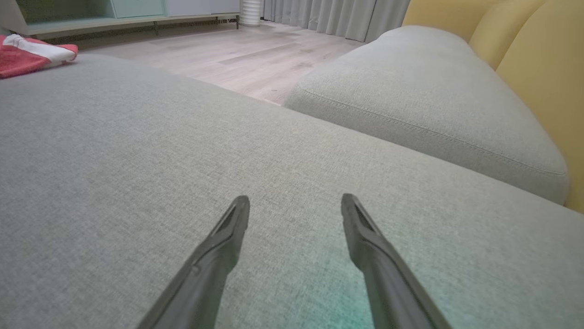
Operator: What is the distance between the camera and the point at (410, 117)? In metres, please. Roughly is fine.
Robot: It's roughly 0.42 metres from the lens.
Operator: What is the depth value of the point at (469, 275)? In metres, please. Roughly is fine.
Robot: 0.12 metres, roughly.
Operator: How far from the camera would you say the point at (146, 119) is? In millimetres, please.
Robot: Close to 216 millimetres.
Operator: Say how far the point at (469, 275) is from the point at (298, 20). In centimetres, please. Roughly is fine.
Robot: Estimated: 406 centimetres.
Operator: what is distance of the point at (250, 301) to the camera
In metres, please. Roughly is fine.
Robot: It's 0.10 metres away.
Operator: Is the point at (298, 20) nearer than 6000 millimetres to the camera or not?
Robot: Yes
